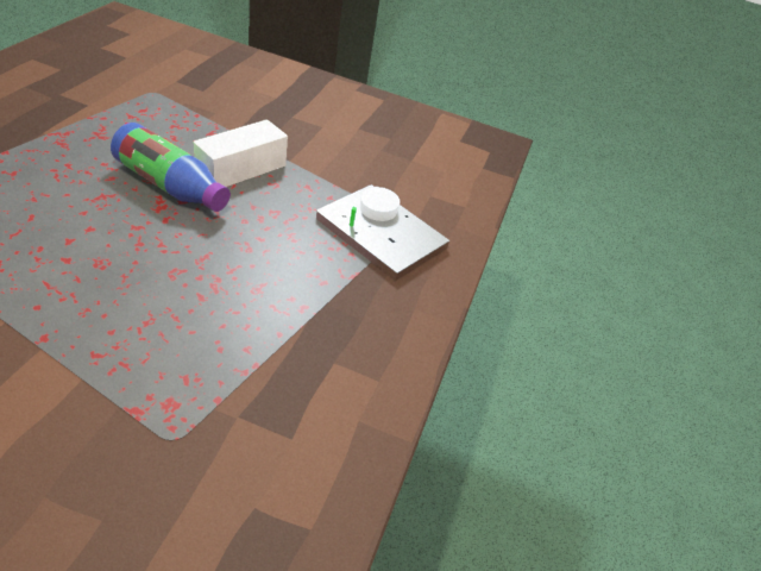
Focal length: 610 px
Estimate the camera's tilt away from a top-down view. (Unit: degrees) 46°
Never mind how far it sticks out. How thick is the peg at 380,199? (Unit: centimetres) 4.6 cm
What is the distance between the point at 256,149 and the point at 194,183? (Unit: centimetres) 9.9 cm
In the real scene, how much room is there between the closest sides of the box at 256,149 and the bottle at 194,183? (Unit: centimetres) 0.5 cm
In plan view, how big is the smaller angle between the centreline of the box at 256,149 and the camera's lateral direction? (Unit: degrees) 43°
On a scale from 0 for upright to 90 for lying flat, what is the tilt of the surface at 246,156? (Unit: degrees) 1°
